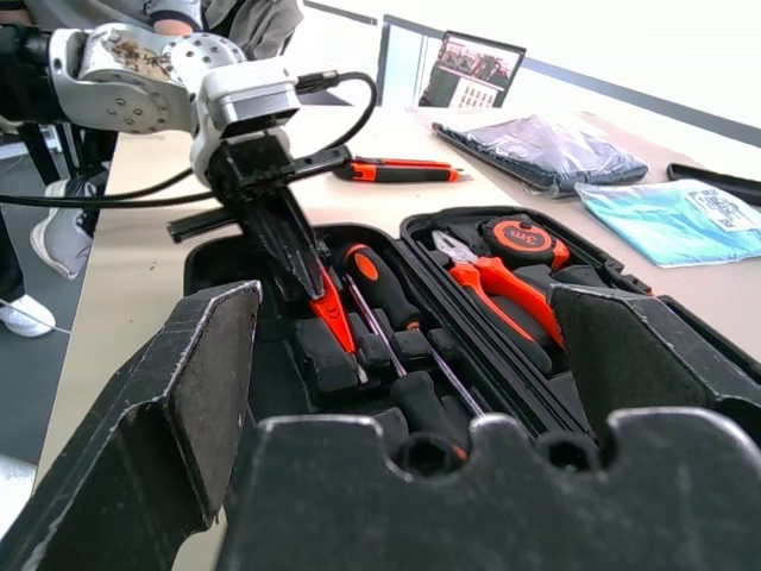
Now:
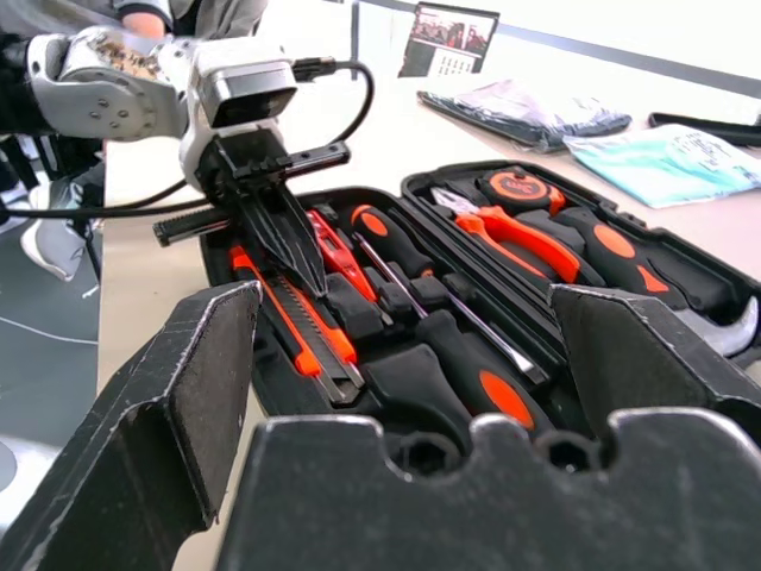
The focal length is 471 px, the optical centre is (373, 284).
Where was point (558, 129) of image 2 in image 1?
[570, 175]
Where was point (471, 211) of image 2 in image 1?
[469, 260]
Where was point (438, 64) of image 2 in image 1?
[461, 94]
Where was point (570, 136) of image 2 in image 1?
[582, 183]
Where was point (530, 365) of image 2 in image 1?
hidden
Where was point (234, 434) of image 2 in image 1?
on the gripper
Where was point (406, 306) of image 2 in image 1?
[384, 361]
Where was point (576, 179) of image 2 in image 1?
[583, 232]
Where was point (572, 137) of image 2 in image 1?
[584, 184]
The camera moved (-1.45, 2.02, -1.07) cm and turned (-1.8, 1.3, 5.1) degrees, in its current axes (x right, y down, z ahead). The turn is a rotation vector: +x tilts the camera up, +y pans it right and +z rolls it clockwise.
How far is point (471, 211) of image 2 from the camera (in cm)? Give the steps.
Match in image 1: (469, 260)
Lens distortion: small
Without the rotation = (469, 260) rotated by (1.8, -1.3, -5.1) degrees = (455, 237)
Disparity in y = 237 - 211 = 26 px
Pixels from centre = 237 - 284 = -47 px
Depth = (focal length * move down - pixels from centre * move ahead) / disparity = (471 * 2.02 - (-47) * (-1.07)) / 26 = (951.42 - 50.29) / 26 = 901.13 / 26 = 34.7 cm
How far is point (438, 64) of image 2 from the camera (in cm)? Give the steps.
Match in image 1: (461, 94)
Lens distortion: small
Without the rotation = (461, 94) rotated by (1.8, -1.3, -5.1) degrees = (433, 71)
Disparity in y = 71 - 64 = 7 px, too small to triangulate
Depth ~ 106.0 cm
